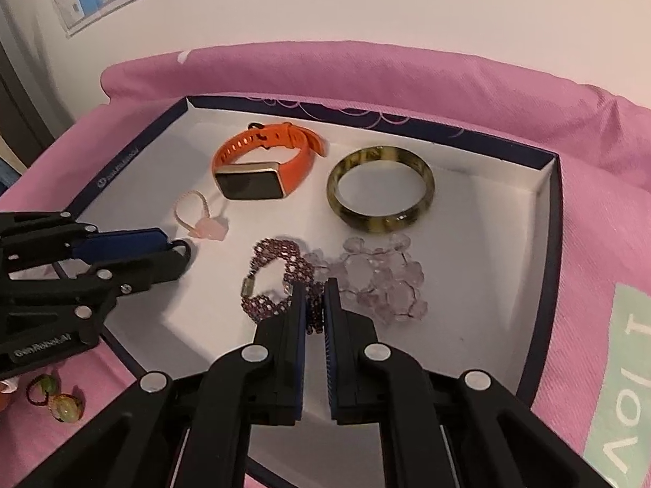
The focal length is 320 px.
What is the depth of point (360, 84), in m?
0.251
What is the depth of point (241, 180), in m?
0.190
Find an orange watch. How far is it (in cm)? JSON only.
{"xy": [240, 180], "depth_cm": 19.0}
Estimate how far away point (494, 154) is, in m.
0.159
